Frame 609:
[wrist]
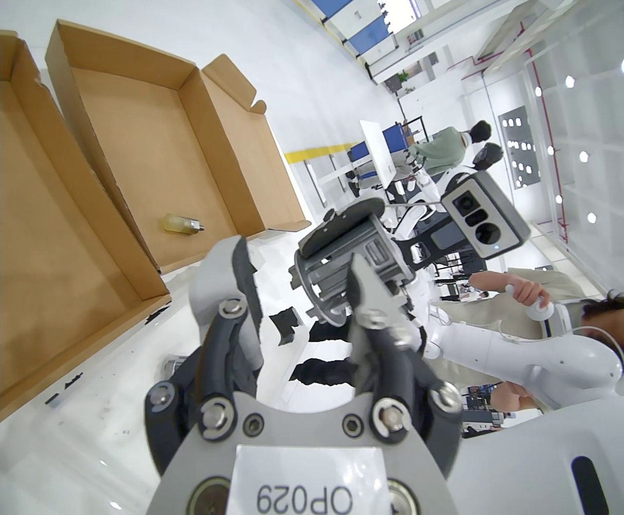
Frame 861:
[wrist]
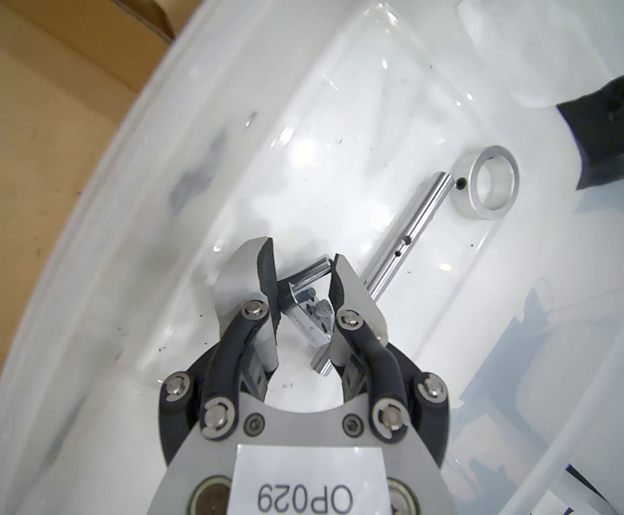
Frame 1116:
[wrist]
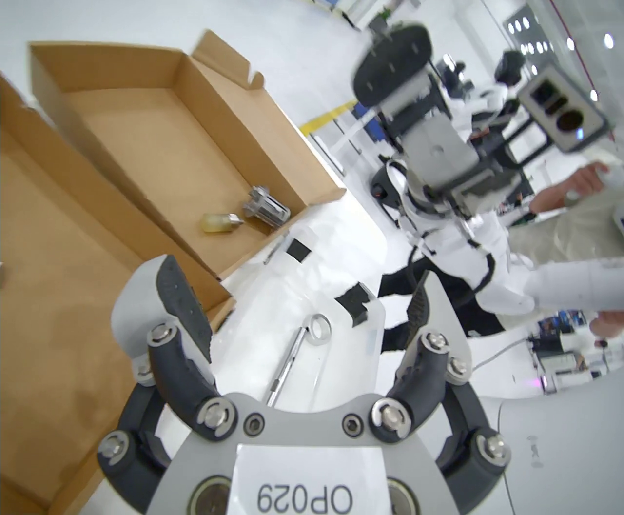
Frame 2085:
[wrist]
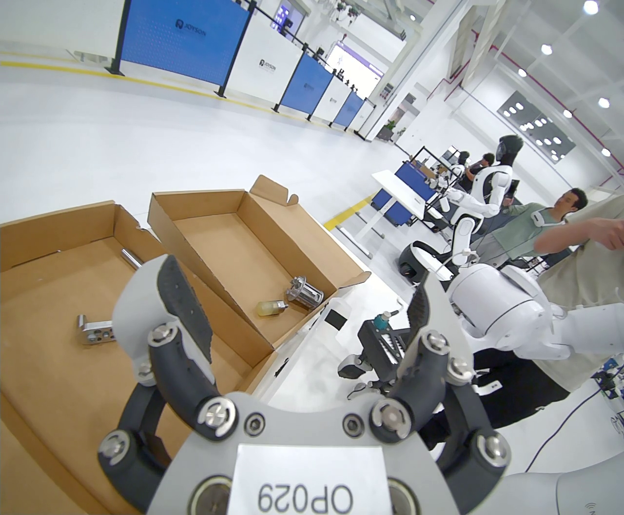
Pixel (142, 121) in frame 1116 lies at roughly 31.8 centimeters from the camera.
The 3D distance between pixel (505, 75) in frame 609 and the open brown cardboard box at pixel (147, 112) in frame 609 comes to 833.6 centimeters.
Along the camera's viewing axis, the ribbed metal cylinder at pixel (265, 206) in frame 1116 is 35.8 centimeters out.
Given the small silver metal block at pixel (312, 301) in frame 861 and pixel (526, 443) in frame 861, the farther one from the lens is pixel (526, 443) in frame 861.
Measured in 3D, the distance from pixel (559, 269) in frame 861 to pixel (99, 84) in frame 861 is 38.3 centimeters.
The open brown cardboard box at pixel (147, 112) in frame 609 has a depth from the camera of 35.8 centimeters.
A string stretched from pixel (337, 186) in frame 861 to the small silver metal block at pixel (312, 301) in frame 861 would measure 6.9 centimeters.
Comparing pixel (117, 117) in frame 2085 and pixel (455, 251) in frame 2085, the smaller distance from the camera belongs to pixel (117, 117) in frame 2085.
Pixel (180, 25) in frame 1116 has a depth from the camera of 150.2 centimeters.
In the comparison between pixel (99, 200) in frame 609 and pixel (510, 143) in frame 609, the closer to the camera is pixel (99, 200) in frame 609.
